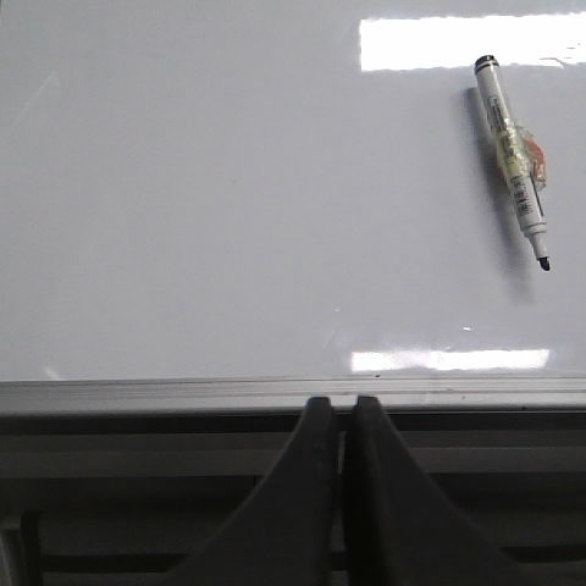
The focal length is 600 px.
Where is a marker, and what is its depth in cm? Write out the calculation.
Location: (514, 165)
Endpoints: (479, 58), (549, 267)
Apparent size = √((549 - 479)² + (267 - 58)²) = 220 px
Real size ≈ 13.4 cm
Depth = focal length · real size / apparent size = 600 · 13.4 / 220 = 36.5 cm
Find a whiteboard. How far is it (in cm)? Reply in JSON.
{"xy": [219, 208], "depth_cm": 36.2}
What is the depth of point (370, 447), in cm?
9.1
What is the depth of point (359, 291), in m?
0.353
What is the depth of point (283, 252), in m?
0.357
